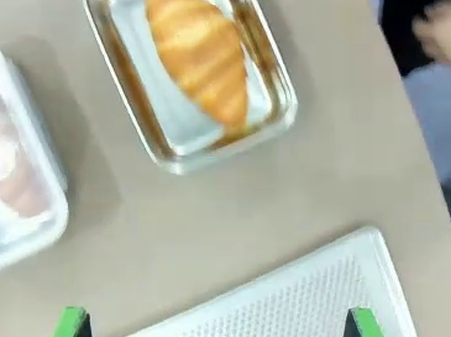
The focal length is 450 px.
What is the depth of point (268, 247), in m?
0.425
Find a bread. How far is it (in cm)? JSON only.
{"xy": [198, 43], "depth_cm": 34.3}
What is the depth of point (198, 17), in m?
0.343
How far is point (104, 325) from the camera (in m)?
0.430
